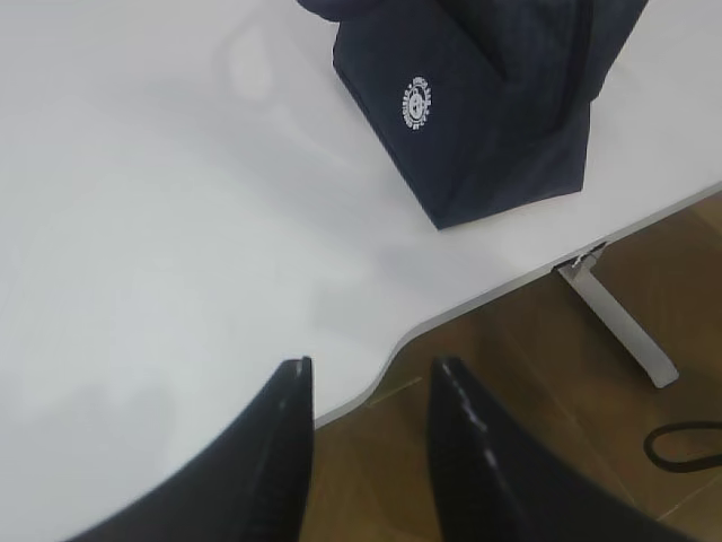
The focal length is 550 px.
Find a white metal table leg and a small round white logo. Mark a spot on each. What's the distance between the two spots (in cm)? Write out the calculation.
White metal table leg: at (625, 328), depth: about 118.0 cm
Small round white logo: at (417, 105), depth: about 39.2 cm
Offset across the image: about 58.0 cm
Depth offset = 118.0 - 39.2 = 78.8 cm
Distance = sqrt(offset across the image^2 + depth offset^2) = sqrt(58.0^2 + 78.8^2) = 97.8 cm
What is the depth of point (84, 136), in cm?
47.7
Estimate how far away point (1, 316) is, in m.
0.37
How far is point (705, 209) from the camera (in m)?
1.41
